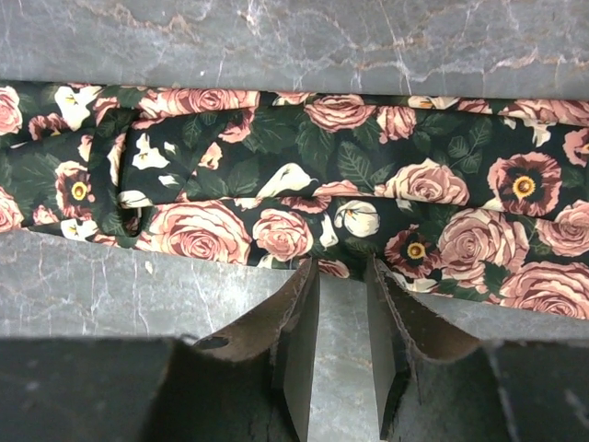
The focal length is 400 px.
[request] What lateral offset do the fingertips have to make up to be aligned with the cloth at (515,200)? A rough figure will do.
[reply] 6 cm to the right
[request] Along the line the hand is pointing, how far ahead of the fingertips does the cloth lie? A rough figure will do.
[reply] Approximately 1 cm
